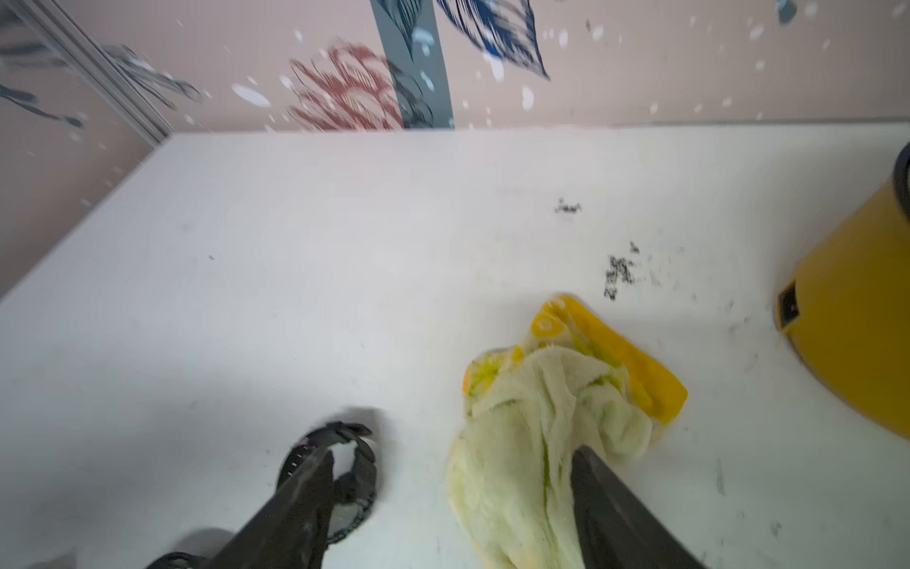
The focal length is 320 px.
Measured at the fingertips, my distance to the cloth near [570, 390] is 0.121 metres.
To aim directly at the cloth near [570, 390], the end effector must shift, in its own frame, down.
